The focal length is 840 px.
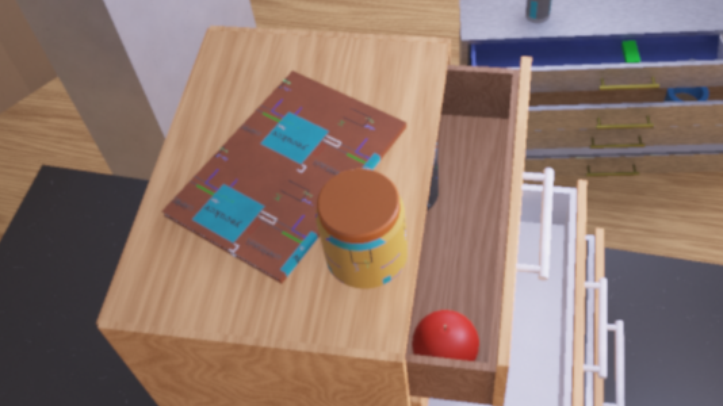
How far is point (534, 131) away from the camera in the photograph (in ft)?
7.439

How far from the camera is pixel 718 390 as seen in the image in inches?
48.90

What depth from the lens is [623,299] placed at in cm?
133.9

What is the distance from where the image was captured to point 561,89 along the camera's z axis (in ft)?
7.102

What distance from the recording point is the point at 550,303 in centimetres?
120.2

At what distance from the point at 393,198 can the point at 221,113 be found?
304 millimetres

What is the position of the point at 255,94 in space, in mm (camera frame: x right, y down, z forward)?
(-126, -130, 1000)

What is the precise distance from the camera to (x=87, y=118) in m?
1.743

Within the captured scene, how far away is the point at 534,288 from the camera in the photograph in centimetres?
121.8

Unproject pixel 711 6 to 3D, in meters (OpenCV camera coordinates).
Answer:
(0.903, -0.508, 2.155)

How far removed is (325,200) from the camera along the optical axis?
782 mm

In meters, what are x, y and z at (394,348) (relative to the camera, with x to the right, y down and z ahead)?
(0.032, 0.138, 0.798)

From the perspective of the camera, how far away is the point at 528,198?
1.231 meters
